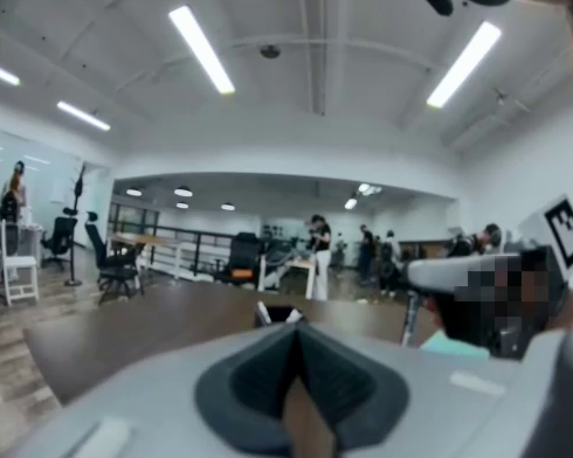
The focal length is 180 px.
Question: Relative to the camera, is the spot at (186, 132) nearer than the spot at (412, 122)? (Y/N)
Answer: N

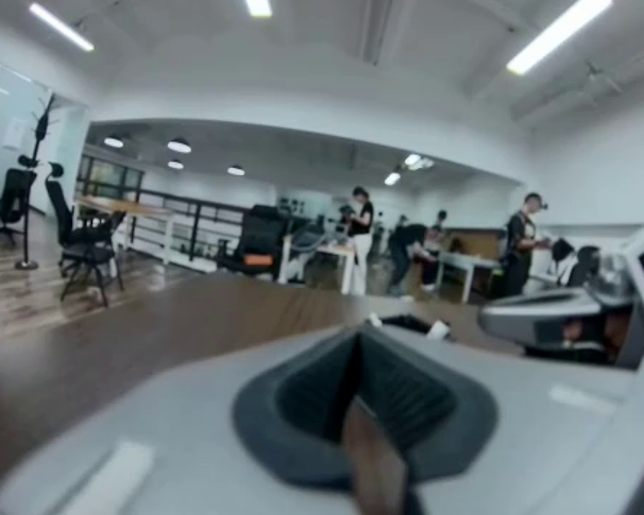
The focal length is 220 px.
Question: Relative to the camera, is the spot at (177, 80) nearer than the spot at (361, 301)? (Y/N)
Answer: N

